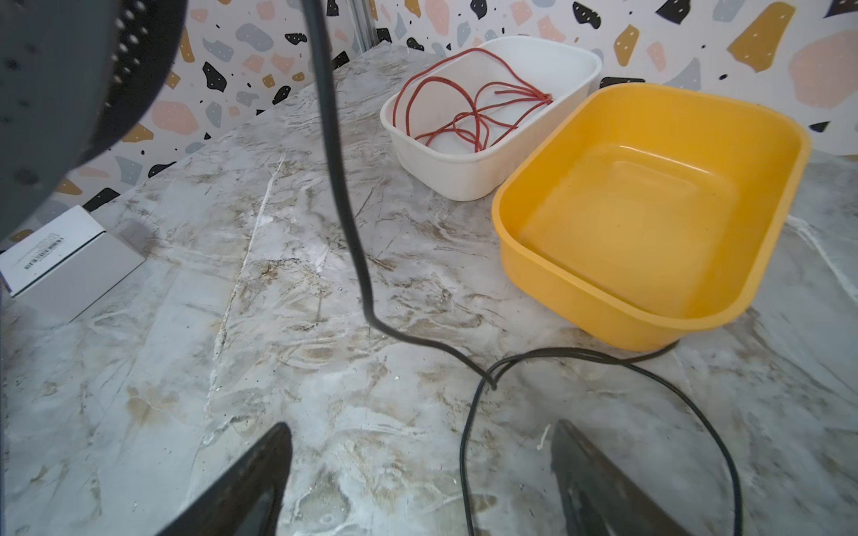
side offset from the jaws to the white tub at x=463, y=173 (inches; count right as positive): 1.7
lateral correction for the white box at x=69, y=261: left
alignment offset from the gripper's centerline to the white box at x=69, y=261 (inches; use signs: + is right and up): (-14.0, -1.9)
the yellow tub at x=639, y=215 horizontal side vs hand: right
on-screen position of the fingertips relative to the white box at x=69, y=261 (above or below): below
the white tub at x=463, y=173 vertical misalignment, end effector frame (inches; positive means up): 1.2
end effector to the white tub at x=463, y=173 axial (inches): 9.2
